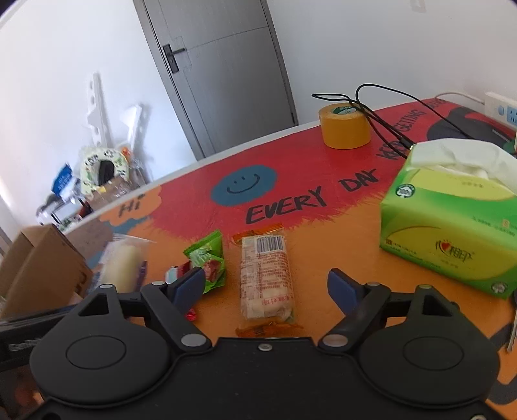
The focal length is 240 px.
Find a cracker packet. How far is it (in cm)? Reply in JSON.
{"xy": [266, 285], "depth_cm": 17.7}
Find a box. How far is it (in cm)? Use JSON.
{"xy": [451, 223], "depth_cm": 12.5}
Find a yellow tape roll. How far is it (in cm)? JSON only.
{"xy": [345, 127], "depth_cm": 32.0}
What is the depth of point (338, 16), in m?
0.698
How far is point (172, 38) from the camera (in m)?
1.266
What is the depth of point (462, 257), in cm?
12.7
